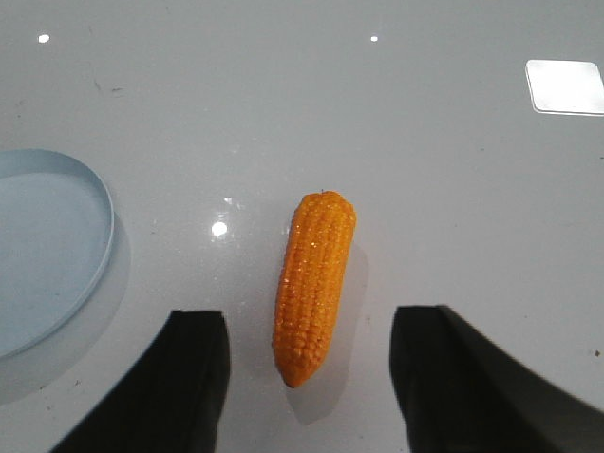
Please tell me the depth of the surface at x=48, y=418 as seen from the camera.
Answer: 30.3 cm
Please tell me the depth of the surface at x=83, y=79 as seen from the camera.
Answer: 46.8 cm
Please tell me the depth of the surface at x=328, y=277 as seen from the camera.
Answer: 30.7 cm
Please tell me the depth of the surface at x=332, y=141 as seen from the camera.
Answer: 41.7 cm
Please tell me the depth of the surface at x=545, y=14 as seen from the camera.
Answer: 50.1 cm
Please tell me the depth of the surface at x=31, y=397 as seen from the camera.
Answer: 31.0 cm
